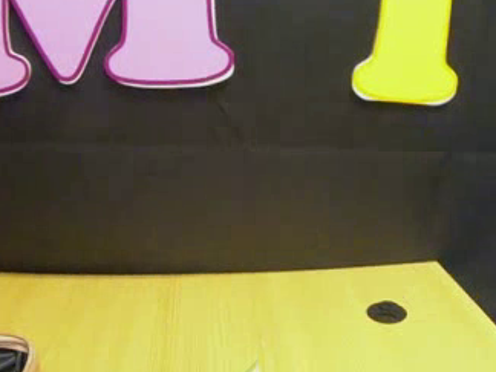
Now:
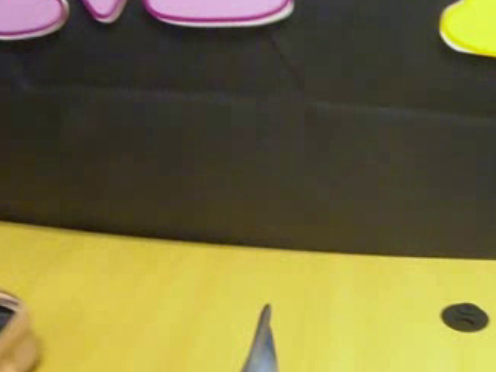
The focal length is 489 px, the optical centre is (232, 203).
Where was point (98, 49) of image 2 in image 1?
[58, 107]
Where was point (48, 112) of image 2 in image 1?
[6, 165]
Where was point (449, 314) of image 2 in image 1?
[373, 311]
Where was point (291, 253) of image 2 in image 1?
[228, 275]
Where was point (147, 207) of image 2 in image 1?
[99, 246]
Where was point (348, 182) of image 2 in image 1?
[275, 212]
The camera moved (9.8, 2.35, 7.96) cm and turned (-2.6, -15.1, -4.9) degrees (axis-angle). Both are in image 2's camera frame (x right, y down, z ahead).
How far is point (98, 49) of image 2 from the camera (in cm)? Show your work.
In image 1: (58, 107)
Lens distortion: too large to triangulate
Depth ≈ 49.2 cm
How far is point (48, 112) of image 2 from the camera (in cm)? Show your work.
In image 1: (6, 165)
Lens distortion: too large to triangulate
Depth ≈ 54.7 cm
